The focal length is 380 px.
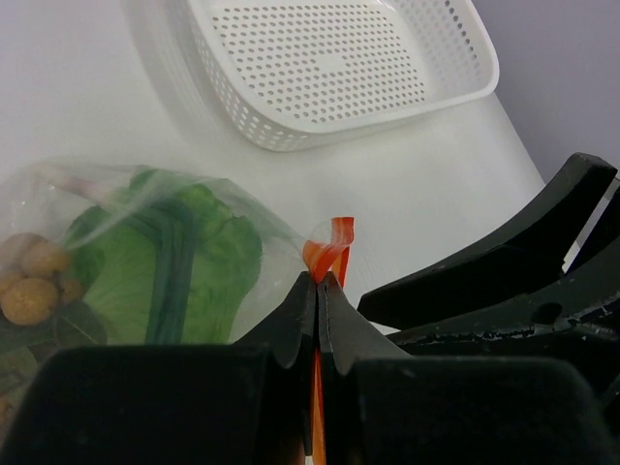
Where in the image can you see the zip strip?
(333, 243)

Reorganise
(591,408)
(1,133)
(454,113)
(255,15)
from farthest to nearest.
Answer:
(454,113) → (255,15) → (1,133) → (591,408)

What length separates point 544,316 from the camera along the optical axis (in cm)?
11.7

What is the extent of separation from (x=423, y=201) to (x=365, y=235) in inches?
3.90

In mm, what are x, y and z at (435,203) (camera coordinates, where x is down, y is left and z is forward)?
(-35, -146, 458)

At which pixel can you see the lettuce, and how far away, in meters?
(225,262), 0.326 meters

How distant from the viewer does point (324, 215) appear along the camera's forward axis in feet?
1.27

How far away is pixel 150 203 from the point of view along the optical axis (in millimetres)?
317

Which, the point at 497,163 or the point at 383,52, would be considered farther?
the point at 497,163

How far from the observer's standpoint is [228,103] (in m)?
0.35

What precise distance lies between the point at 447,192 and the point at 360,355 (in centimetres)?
43.5

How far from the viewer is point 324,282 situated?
12.9 centimetres

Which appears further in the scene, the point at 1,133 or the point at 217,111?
the point at 217,111

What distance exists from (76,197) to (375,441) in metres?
0.33

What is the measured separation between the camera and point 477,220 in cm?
48.1

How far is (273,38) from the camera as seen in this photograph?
16.67 inches

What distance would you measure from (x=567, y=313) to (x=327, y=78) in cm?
39.1

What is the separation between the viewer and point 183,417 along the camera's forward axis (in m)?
0.03

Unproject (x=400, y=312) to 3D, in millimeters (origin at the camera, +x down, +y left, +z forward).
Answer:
(39, -42, 185)
